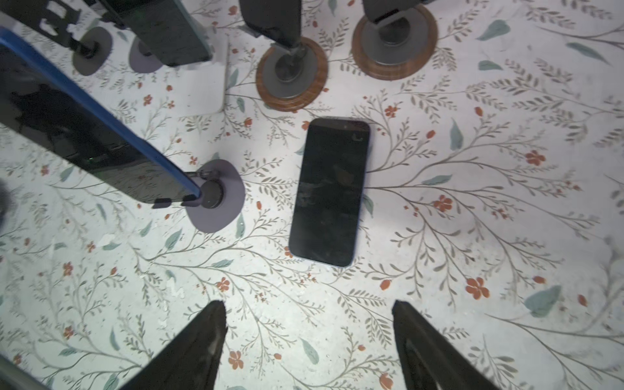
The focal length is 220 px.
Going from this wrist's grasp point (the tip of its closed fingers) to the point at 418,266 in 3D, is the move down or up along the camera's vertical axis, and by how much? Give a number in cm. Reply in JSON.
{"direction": "down", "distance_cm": 1.9}

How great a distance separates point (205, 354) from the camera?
7.9 cm

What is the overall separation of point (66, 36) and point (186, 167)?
27.5cm

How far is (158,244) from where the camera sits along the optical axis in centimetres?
27.8

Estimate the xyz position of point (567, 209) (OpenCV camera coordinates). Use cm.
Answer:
(22.9, 1.7, 19.3)

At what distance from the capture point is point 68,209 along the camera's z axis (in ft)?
1.060

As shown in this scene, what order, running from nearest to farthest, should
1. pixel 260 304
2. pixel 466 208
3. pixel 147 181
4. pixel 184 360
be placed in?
pixel 184 360
pixel 147 181
pixel 466 208
pixel 260 304

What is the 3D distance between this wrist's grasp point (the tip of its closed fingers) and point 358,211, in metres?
0.141

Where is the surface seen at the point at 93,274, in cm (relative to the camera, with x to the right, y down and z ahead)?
(-29.3, 10.8, 29.4)

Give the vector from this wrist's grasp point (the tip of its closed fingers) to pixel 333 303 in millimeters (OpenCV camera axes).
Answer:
(25, 58, 128)

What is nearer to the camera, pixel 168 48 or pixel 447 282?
pixel 447 282

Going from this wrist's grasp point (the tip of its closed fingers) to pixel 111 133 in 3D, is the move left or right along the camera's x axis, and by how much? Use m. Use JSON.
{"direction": "left", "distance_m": 0.126}

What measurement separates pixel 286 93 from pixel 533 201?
26.8 cm

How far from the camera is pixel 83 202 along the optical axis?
0.318 metres

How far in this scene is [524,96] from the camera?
0.705ft

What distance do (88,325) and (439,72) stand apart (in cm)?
51.6

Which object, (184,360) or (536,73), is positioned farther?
(536,73)

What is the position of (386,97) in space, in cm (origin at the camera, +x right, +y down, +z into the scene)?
(8.6, -9.7, 24.5)

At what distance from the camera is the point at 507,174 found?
207 millimetres

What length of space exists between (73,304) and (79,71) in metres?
0.348

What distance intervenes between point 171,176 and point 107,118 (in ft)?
0.189

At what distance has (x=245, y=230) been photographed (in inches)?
10.02

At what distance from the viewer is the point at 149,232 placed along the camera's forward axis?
284 millimetres

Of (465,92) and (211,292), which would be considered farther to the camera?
(211,292)

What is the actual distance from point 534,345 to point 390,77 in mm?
267

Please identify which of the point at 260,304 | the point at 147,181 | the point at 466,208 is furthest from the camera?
the point at 260,304

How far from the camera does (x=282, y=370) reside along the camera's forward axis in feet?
0.730
